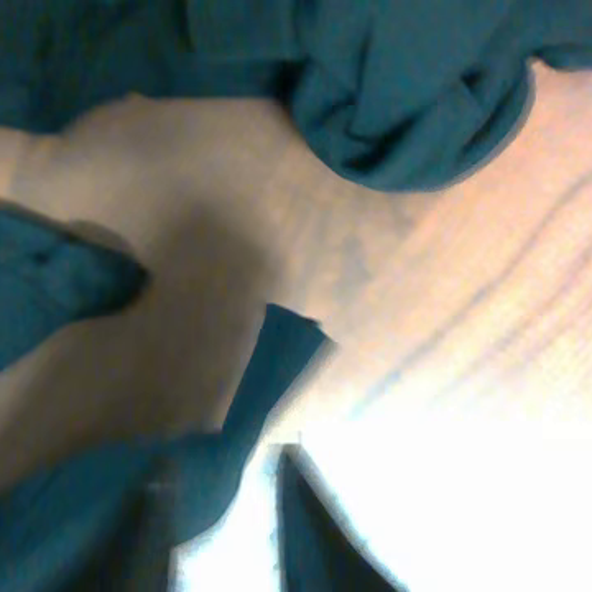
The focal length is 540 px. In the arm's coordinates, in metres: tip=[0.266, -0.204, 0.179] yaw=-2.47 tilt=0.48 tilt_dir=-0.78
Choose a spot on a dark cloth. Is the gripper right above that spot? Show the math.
Dark cloth: pixel (397, 76)
Going straight down, the gripper lands at: (245, 376)
Error right in the image ≈ 0.066 m
Error up in the image ≈ 0.134 m
Image right, in the arm's axes = (cos(yaw), sin(yaw)) = (cos(-2.47), sin(-2.47)) = (-0.783, -0.622)
Image up, in the arm's axes = (-sin(yaw), cos(yaw)) = (0.622, -0.783)
Move = error right · image right + error up · image up = 0.066 · (-0.783, -0.622) + 0.134 · (0.622, -0.783) = (0.032, -0.146) m
New position = tip + move = (0.266, -0.204) + (0.032, -0.146) = (0.298, -0.350) m
Length of the move = √(0.032² + (-0.146)²) = 0.149 m
Lined up (within 0.02 m)? 0.149 ≥ 0.02, so no
